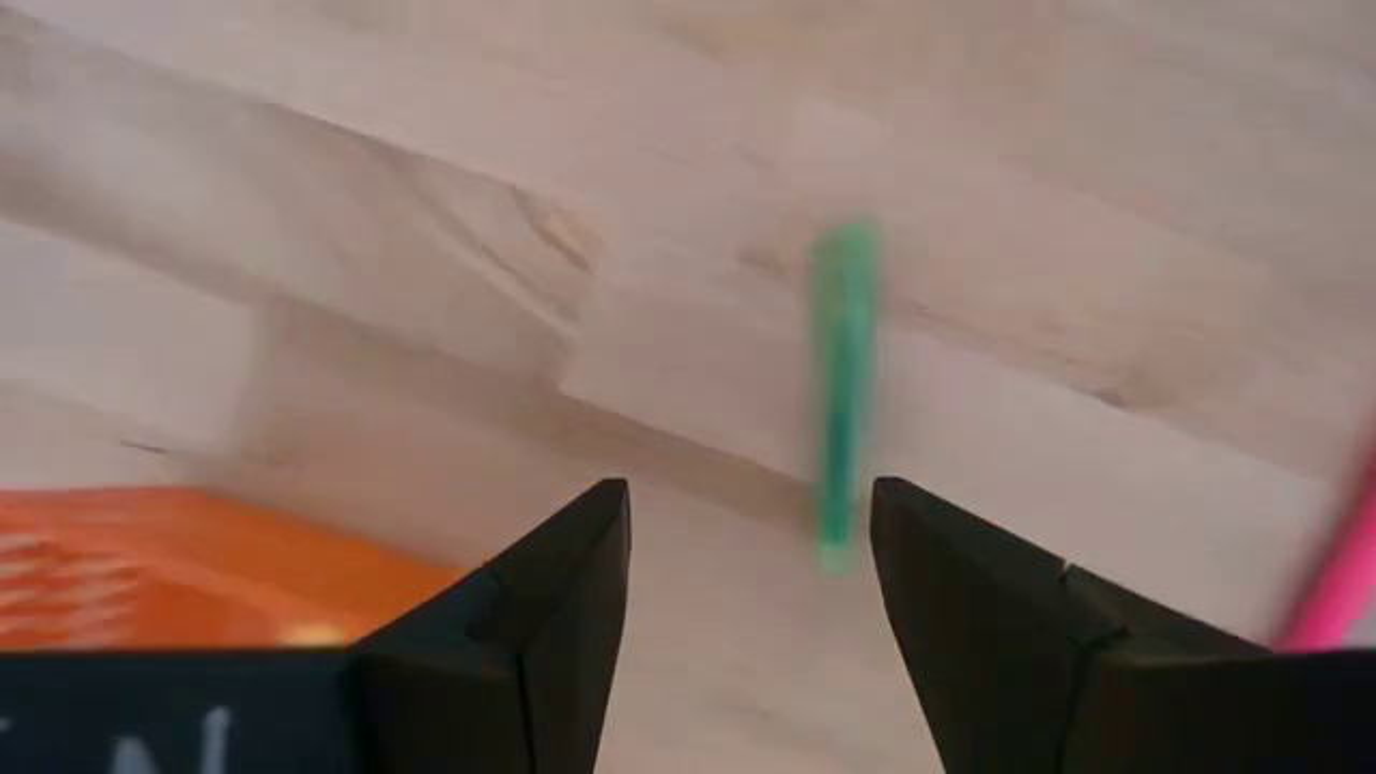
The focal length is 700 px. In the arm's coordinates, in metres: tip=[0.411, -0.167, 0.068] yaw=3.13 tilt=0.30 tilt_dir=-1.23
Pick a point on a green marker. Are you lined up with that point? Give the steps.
Green marker: at (843, 388)
Where the gripper would land: (765, 448)
Offset right in the image ≈ 0.020 m
Offset up in the image ≈ 0.016 m
Image right, in the arm's axes = (cos(yaw), sin(yaw)) = (cos(3.13), sin(3.13)) = (-1.000, 0.012)
Image up, in the arm's axes = (-sin(yaw), cos(yaw)) = (-0.012, -1.000)
Move = offset right * image right + offset up * image up = 0.020 * (-1.000, 0.012) + 0.016 * (-0.012, -1.000) = (-0.020, -0.016) m
New position = tip + move = (0.411, -0.167) + (-0.020, -0.016) = (0.391, -0.183) m
Distance to move = sqrt((-0.020)^2 + (-0.016)^2) = 0.026 m
Lined up (within 0.02 m)? 0.026 >= 0.02, so no
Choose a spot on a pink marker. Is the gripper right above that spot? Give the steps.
Pink marker: at (1338, 592)
Where the gripper would land: (765, 448)
Offset right in the image ≈ 0.145 m
Offset up in the image ≈ -0.036 m
Image right, in the arm's axes = (cos(yaw), sin(yaw)) = (cos(3.13), sin(3.13)) = (-1.000, 0.012)
Image up, in the arm's axes = (-sin(yaw), cos(yaw)) = (-0.012, -1.000)
Move = offset right * image right + offset up * image up = 0.145 * (-1.000, 0.012) + (-0.036) * (-0.012, -1.000) = (-0.145, 0.038) m
New position = tip + move = (0.411, -0.167) + (-0.145, 0.038) = (0.266, -0.129) m
Distance to move = sqrt((-0.145)^2 + 0.038^2) = 0.150 m
Lined up (within 0.02 m)? 0.150 >= 0.02, so no
